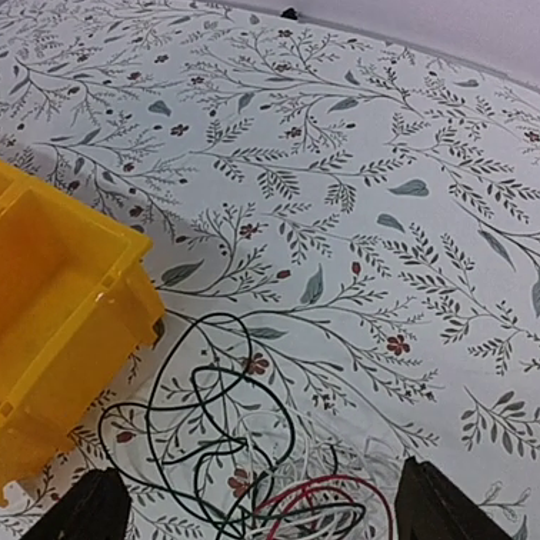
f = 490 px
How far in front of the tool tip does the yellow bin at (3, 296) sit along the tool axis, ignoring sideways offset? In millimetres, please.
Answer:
209 millimetres
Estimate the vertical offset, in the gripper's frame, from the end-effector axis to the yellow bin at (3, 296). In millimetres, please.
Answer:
down by 83 millimetres
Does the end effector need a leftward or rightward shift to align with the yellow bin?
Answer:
left
